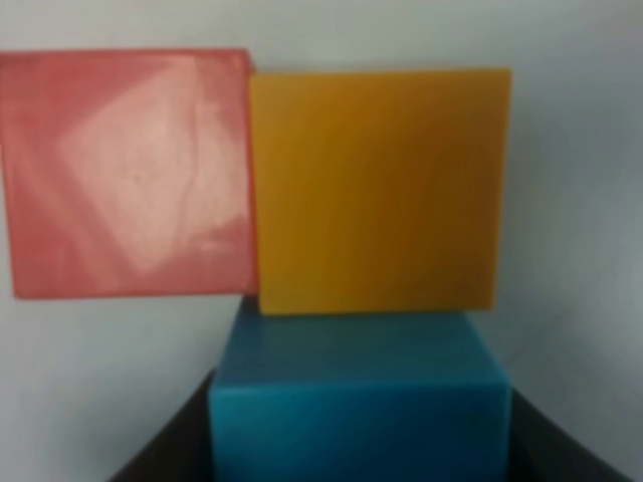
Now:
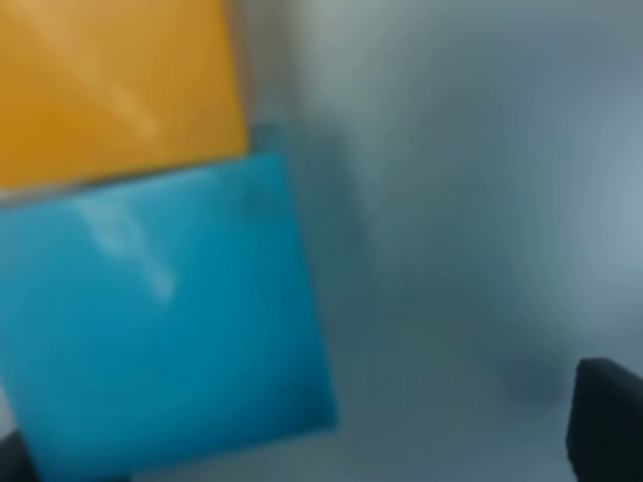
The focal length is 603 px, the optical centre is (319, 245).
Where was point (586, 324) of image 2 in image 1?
out of view
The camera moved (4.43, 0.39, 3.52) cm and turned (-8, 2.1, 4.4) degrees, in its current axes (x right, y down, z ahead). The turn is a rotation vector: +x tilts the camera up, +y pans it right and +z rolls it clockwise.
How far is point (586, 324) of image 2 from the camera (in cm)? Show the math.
Same point in image 1: out of view, so can't triangulate
Estimated depth ≈ 12.3 cm
